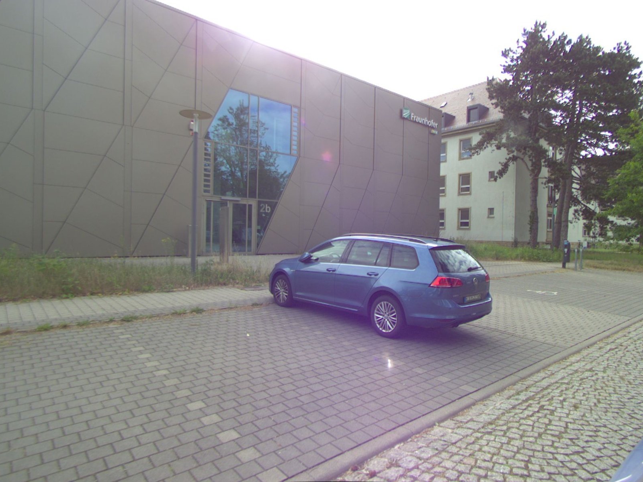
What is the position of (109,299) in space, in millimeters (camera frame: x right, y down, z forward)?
(-4066, 1072, 7881)

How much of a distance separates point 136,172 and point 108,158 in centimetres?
105

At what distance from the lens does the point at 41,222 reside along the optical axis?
14049 mm

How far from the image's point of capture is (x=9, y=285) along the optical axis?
767 centimetres

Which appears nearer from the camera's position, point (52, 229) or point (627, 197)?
point (52, 229)

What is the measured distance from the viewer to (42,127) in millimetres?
13975

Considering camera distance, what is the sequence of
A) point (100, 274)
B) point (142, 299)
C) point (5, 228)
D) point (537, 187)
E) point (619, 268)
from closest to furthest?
point (142, 299), point (100, 274), point (5, 228), point (619, 268), point (537, 187)

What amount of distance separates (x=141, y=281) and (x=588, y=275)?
16033 mm

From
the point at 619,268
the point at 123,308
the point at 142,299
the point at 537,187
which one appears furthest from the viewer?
the point at 537,187

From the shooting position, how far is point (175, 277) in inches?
376

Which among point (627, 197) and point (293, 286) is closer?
point (293, 286)

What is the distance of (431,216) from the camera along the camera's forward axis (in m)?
27.7

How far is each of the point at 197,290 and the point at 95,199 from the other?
27.9ft

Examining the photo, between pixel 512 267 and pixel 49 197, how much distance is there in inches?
718

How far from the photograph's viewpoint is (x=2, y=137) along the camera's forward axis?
43.8 ft

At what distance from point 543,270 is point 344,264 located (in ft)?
43.4

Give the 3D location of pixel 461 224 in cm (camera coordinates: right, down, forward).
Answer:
(1449, -163, 4051)

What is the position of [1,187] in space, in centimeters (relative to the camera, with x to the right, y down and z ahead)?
(-1034, -166, 1337)

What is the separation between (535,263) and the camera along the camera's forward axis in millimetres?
19991

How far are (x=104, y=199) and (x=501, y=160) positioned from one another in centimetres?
3157

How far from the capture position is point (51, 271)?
8.17m

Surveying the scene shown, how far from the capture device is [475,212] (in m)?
39.1

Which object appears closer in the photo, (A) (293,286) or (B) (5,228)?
(A) (293,286)
